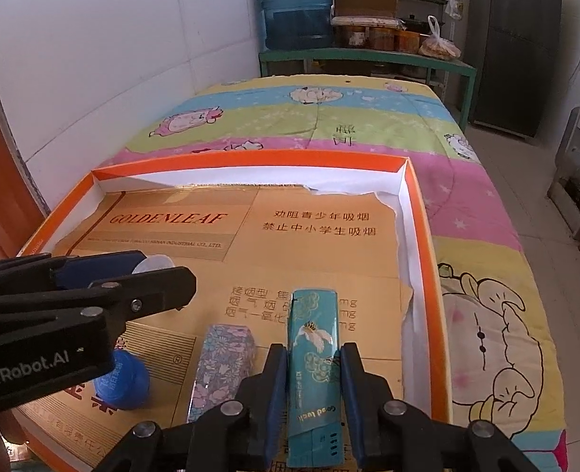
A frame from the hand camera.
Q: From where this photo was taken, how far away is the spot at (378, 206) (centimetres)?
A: The spot at (378, 206) sits about 19.8 centimetres away.
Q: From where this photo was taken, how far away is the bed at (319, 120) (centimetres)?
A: The bed at (319, 120) sits about 34.2 centimetres away.
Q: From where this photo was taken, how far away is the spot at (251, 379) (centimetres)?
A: The spot at (251, 379) sits about 9.2 centimetres away.
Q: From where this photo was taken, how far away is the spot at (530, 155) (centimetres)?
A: The spot at (530, 155) sits about 141.1 centimetres away.
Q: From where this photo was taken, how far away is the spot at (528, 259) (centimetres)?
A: The spot at (528, 259) sits about 79.3 centimetres away.
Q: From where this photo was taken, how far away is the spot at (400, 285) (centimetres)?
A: The spot at (400, 285) sits about 14.7 centimetres away.
